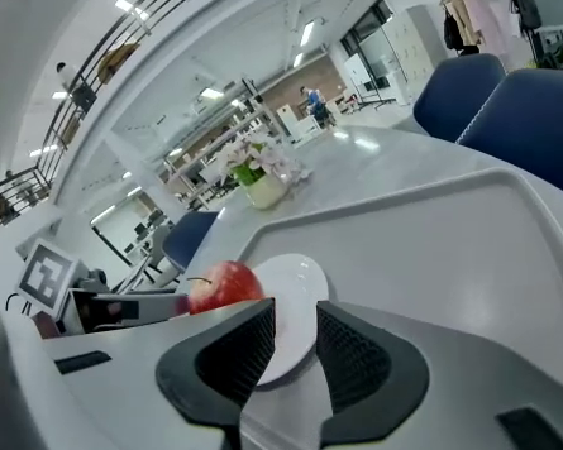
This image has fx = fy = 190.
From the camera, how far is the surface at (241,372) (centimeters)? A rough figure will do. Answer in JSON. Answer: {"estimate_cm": 8}
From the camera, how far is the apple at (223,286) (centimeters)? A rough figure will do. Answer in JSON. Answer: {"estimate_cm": 17}
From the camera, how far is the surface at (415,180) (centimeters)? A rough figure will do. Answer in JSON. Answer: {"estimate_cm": 24}
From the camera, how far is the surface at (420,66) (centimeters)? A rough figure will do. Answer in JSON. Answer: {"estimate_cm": 209}
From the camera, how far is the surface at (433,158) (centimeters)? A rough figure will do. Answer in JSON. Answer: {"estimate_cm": 24}
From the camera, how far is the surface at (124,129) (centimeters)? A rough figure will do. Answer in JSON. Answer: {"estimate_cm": 248}
